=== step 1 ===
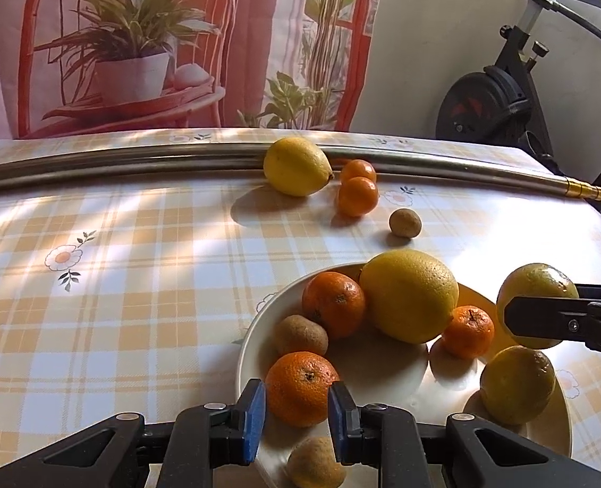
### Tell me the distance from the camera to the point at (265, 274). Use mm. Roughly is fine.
287

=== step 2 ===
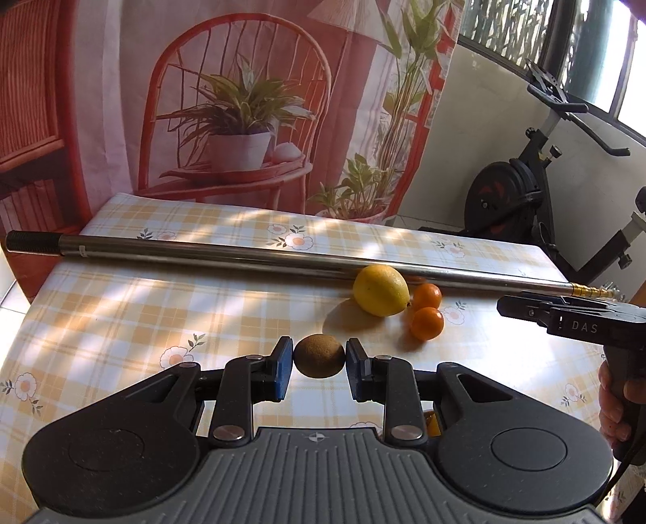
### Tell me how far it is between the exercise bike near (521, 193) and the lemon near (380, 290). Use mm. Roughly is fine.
1135

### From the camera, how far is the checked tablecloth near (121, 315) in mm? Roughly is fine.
263

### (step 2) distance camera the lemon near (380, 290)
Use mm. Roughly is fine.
305

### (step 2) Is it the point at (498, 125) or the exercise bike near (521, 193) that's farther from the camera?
point at (498, 125)

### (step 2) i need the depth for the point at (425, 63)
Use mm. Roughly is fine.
714

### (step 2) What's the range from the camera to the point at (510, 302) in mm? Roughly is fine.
226

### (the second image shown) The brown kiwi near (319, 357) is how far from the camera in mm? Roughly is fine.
136

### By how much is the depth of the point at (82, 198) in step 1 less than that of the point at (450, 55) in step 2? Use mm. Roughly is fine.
411

